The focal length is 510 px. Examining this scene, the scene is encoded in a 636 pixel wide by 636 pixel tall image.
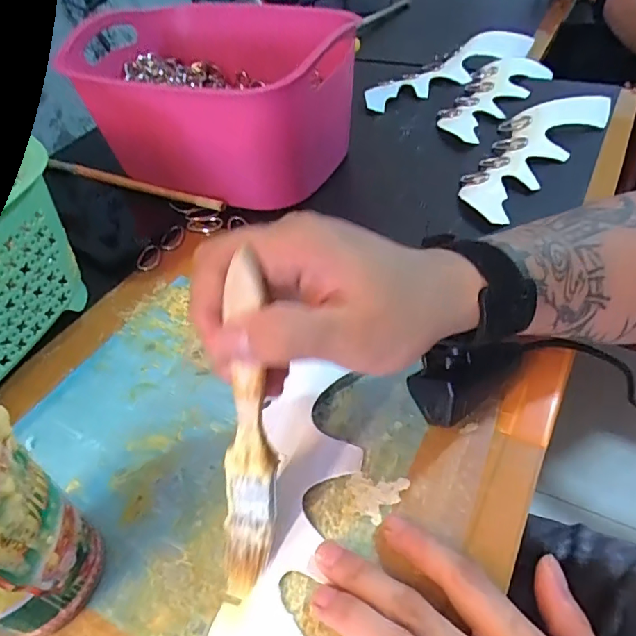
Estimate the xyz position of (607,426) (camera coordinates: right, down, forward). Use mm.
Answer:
(675, 253, 1178)

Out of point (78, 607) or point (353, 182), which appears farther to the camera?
point (353, 182)

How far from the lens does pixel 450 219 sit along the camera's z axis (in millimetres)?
472

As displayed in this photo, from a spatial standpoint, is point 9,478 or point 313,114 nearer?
point 9,478

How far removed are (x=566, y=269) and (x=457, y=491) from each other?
0.135 metres

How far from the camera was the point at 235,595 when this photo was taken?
0.249 m

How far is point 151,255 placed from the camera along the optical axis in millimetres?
456

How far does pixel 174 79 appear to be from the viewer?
0.540 m

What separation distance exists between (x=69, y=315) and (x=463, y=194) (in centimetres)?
35.7

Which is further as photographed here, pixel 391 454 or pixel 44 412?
pixel 44 412

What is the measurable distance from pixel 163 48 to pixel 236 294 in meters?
0.515

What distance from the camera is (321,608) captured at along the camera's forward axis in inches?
9.27

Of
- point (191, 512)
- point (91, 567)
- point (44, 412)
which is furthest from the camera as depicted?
point (44, 412)

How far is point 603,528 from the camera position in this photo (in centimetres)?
100.3

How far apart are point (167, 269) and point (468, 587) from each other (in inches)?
13.18

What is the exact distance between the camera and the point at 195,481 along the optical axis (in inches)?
11.72

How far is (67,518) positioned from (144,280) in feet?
0.761

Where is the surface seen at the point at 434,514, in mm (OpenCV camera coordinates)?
(62, 105, 271)

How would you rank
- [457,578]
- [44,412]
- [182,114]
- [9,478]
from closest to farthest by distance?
1. [9,478]
2. [457,578]
3. [44,412]
4. [182,114]

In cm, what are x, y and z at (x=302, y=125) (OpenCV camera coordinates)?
(-1.3, -15.9, 41.7)

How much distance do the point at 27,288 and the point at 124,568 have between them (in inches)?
7.90

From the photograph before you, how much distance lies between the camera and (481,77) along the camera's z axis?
65.3 cm

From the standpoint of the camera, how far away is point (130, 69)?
22.09 inches
